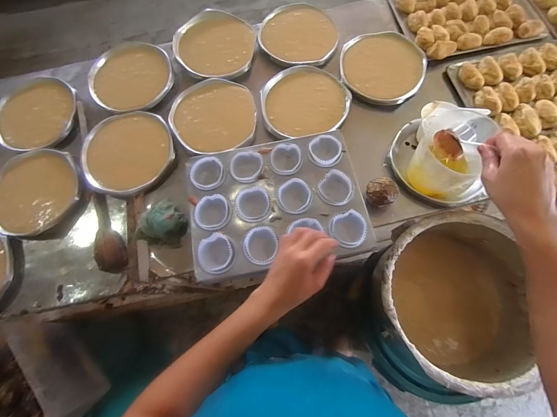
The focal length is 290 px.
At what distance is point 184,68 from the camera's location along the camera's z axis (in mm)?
698

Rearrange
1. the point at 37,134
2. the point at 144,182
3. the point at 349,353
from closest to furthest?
the point at 144,182 < the point at 37,134 < the point at 349,353

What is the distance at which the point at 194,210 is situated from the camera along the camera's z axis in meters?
0.55

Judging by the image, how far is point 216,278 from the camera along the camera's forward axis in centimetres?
52.1

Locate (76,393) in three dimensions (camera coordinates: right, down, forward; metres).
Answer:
(-0.486, 0.445, 0.687)

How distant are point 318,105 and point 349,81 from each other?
3.89 inches

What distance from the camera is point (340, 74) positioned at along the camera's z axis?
2.260 ft

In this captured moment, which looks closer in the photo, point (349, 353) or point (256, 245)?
point (256, 245)

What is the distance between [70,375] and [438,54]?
1.18m

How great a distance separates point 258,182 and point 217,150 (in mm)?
135

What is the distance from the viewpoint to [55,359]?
2.215 feet

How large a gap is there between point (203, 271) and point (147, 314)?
0.92 metres

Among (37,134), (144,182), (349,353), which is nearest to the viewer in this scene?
(144,182)

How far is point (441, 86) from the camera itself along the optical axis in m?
0.69

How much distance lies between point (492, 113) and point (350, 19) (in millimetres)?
422

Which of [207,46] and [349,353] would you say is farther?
[349,353]

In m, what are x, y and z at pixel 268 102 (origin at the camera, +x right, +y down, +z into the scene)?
(-0.023, -0.247, 0.669)

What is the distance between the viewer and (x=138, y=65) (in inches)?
28.02

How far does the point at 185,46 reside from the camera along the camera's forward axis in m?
0.71

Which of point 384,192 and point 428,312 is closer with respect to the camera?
point 384,192

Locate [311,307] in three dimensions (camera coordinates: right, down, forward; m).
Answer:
(0.158, 0.478, 1.382)

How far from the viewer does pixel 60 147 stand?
0.67 m

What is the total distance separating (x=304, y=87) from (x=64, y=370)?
0.88 meters
